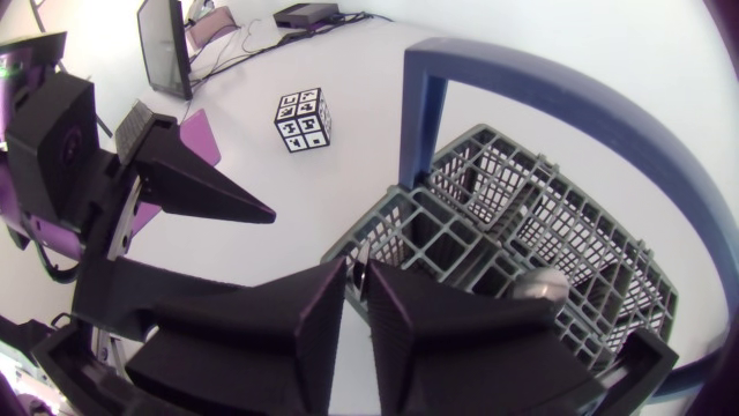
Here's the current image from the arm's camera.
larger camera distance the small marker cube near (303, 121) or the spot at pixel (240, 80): spot at pixel (240, 80)
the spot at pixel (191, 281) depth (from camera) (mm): 91
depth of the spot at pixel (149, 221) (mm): 349
